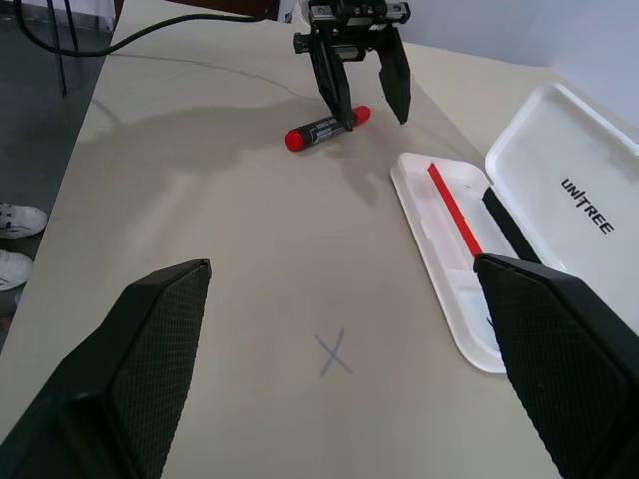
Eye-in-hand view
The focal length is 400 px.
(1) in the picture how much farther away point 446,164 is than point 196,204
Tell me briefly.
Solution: About 73 mm further away.
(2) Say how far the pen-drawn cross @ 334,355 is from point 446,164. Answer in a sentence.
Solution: That's roughly 230 mm.
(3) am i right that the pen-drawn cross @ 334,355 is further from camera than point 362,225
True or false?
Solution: false
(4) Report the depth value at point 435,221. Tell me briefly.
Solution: Roughly 331 mm from the viewpoint.
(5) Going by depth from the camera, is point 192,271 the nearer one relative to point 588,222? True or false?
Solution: true
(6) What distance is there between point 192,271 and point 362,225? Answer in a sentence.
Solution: It comes to 241 mm.
